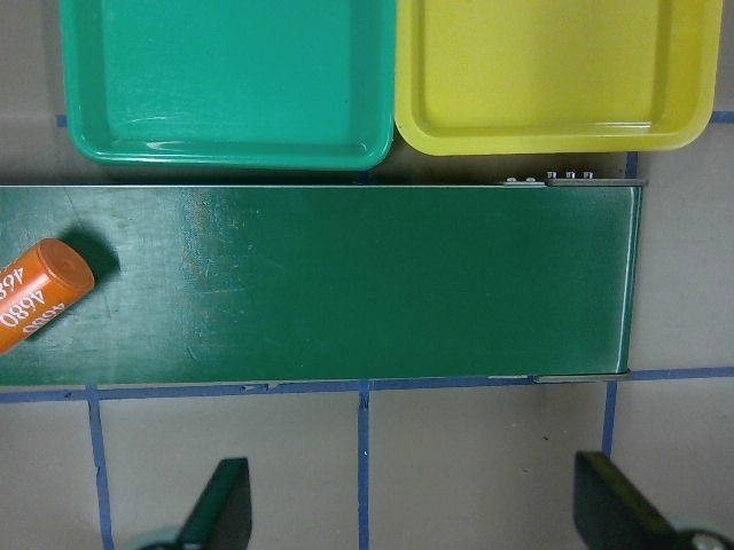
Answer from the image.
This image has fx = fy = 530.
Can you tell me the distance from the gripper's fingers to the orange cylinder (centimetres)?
30.8

